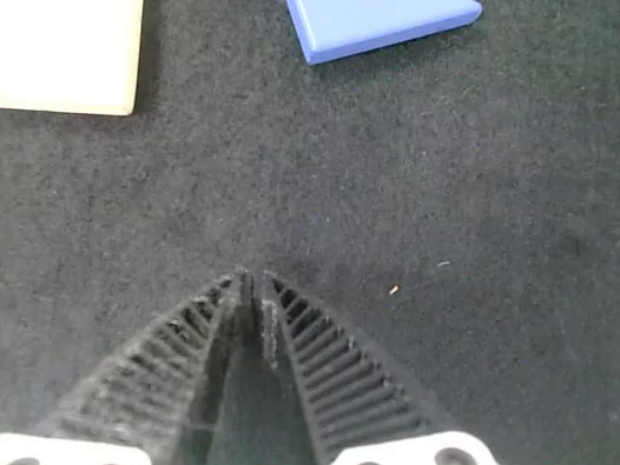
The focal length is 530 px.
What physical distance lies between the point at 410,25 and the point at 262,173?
0.055m

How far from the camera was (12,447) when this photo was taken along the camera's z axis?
0.073 m

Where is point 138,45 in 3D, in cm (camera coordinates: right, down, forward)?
(-4.7, -5.1, 14.2)

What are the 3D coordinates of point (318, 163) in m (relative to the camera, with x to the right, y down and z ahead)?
(0.002, -0.019, 0.146)

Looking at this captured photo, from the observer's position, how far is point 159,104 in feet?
0.472

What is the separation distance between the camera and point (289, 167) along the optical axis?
0.476 feet

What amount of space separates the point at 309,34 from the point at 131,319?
8.8 cm

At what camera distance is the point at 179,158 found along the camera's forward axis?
0.143 metres

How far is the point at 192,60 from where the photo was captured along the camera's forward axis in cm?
14.5

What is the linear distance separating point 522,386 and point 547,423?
0.011 m

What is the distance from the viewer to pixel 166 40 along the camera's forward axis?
14.5cm

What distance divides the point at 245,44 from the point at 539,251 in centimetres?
9.8

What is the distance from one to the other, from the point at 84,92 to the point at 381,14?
0.082 metres

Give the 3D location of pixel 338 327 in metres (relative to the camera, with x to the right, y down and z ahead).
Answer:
(0.006, 0.019, 0.108)

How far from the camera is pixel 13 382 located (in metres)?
0.138

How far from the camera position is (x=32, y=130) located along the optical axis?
142 millimetres

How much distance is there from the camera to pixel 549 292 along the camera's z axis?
0.484ft

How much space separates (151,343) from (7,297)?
0.063m
